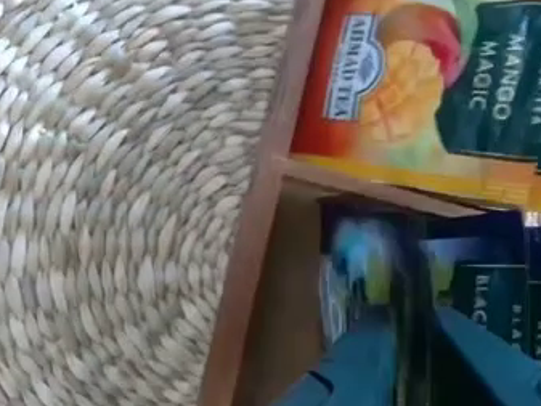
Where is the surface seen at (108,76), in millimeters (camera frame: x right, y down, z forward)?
(-52, -42, 189)

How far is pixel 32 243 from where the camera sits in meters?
0.181

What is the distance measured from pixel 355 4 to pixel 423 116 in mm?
40

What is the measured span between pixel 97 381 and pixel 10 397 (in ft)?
0.082

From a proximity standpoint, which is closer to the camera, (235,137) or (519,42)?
(519,42)

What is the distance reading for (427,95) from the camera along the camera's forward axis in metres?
0.138

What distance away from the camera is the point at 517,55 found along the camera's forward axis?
0.130 m

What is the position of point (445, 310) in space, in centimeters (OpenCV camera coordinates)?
(3.4, 2.1, 9.8)

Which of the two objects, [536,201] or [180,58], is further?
[180,58]

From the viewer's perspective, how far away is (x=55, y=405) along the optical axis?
0.175m

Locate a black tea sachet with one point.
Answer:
(362, 260)

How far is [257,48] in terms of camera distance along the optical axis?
19.3cm

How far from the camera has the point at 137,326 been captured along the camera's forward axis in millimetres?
179

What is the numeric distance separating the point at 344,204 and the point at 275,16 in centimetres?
9.0

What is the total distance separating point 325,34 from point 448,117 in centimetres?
4.5

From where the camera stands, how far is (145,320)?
17.9 centimetres

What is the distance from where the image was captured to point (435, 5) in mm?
143
